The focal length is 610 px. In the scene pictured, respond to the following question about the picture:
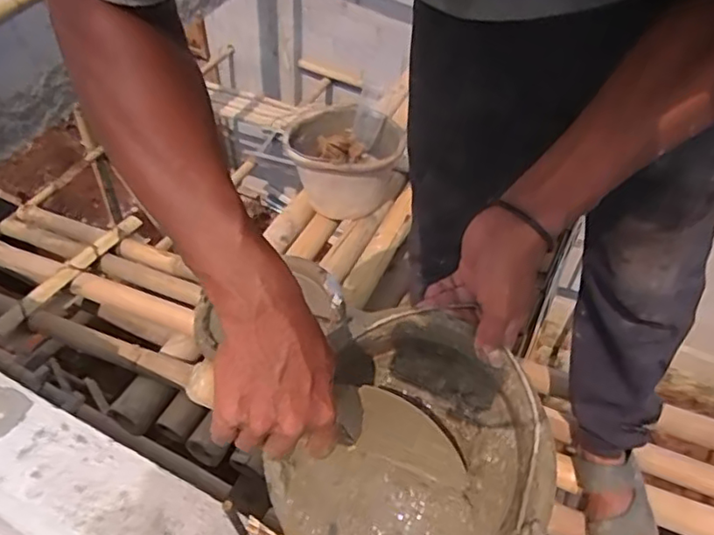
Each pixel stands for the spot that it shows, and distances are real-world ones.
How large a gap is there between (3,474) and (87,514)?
0.363 ft

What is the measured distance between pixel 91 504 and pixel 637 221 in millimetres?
662

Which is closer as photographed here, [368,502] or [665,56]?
[665,56]

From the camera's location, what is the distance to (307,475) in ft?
1.862

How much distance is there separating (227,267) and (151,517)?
0.387 metres

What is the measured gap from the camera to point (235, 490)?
1220mm

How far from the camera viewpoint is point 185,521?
24.74 inches

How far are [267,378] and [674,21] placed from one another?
0.364 meters

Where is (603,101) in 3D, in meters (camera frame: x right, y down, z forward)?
(0.178, -0.120, 0.437)

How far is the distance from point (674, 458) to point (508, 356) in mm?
748

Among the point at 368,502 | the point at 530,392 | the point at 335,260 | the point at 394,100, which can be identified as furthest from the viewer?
the point at 394,100

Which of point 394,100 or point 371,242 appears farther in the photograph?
point 394,100

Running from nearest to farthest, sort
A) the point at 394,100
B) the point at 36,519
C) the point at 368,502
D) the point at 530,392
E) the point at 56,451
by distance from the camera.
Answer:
the point at 530,392 → the point at 368,502 → the point at 56,451 → the point at 36,519 → the point at 394,100

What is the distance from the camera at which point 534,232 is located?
1.481ft

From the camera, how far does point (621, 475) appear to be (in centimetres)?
93.5

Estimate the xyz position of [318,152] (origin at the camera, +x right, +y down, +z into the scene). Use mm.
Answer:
(-94, -283, 1488)

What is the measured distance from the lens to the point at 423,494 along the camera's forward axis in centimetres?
54.2

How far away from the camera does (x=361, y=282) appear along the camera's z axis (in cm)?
145.3

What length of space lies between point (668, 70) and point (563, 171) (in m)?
0.093

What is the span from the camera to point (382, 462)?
0.562m

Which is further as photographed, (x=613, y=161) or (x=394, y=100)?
(x=394, y=100)

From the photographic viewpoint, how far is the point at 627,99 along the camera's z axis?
1.390ft

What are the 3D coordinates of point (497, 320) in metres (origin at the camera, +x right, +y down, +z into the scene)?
(0.109, 0.041, 0.468)
